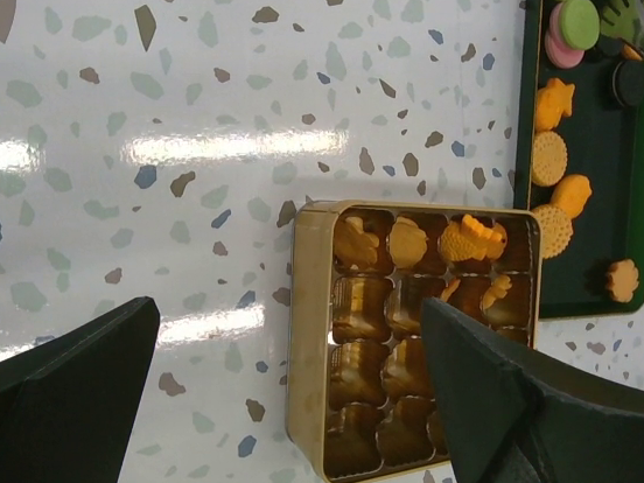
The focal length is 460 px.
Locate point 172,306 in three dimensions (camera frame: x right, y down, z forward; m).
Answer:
(-0.096, 0.041, 0.288)

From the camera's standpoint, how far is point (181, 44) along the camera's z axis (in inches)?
10.94

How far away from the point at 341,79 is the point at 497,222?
158mm

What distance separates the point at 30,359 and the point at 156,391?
216mm

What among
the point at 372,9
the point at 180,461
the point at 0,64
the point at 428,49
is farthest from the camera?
the point at 428,49

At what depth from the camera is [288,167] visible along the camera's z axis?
1.032 feet

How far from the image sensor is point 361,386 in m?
0.317

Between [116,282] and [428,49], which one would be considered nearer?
[116,282]

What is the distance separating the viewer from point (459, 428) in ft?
0.375

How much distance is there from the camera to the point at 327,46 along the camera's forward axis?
0.319 meters

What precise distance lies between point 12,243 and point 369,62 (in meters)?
0.262

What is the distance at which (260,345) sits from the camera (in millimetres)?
316

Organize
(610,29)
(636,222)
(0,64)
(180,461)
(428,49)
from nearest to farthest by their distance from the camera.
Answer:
(0,64), (180,461), (428,49), (610,29), (636,222)

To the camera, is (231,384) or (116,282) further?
(231,384)

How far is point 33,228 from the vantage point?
252 mm

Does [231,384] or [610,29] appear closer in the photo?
[231,384]

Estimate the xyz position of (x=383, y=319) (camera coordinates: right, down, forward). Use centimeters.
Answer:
(4.1, 5.2, 31.1)

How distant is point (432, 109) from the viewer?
36.2 centimetres

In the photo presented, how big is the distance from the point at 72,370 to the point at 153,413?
0.220 metres

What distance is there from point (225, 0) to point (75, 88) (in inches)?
4.31

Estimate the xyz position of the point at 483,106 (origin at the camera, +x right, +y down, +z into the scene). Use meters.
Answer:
(0.137, -0.114, 0.385)

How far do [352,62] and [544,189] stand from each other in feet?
0.691

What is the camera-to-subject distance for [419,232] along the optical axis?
318 mm
